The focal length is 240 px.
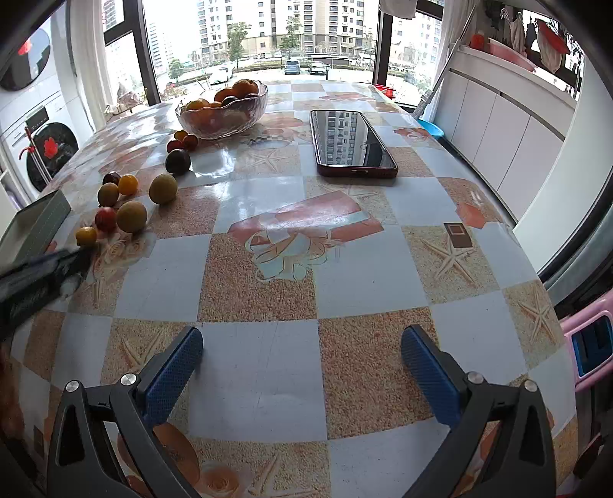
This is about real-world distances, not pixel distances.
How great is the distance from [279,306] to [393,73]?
7.473ft

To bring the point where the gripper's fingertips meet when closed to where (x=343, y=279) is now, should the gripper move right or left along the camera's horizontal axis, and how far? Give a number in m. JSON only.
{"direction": "right", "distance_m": 0.024}

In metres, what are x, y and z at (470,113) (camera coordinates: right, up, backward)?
(1.099, 0.958, -0.989)

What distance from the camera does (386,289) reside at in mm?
129

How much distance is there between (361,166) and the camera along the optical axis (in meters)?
0.190

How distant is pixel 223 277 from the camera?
0.136m

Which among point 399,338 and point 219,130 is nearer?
point 399,338

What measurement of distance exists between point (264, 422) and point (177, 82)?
143.85 inches

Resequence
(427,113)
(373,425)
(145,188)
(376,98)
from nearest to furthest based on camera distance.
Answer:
1. (373,425)
2. (145,188)
3. (376,98)
4. (427,113)

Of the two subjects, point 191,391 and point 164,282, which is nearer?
point 191,391

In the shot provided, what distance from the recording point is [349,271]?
5.40 inches

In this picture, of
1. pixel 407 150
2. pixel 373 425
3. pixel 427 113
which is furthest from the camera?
pixel 427 113

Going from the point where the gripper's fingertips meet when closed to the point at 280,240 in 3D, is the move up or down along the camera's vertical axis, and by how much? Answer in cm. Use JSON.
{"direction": "up", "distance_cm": 5.0}

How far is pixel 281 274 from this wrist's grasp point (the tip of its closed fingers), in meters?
0.033

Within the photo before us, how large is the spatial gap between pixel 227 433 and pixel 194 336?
5.0 centimetres

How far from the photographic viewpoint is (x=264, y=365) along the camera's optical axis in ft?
0.349

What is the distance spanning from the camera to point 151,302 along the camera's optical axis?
0.125m

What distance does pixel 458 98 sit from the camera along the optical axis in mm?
1037

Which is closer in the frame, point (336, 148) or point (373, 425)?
point (373, 425)

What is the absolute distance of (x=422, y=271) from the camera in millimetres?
136

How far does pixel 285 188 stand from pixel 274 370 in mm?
137

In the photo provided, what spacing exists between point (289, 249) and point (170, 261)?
8.2 centimetres

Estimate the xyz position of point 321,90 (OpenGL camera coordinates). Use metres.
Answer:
(0.042, 0.340, -0.378)

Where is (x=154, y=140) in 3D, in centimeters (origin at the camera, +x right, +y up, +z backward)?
(-22.6, 18.8, -27.9)

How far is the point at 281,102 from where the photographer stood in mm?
336

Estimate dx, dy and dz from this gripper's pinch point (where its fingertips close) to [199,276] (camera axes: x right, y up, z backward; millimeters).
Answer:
(-64, 28, -7)

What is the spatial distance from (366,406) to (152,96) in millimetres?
2070
